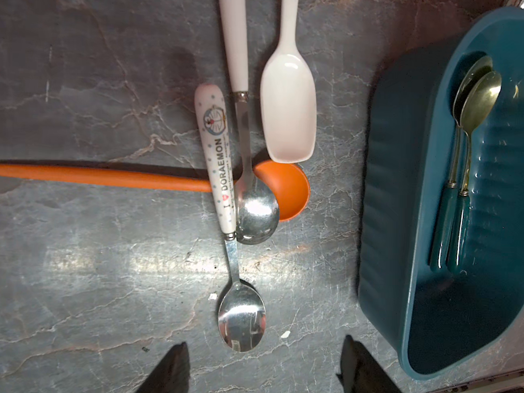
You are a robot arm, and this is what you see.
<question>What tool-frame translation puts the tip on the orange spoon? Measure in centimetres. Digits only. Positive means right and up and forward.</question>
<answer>(1.2, 2.2, 10.4)</answer>
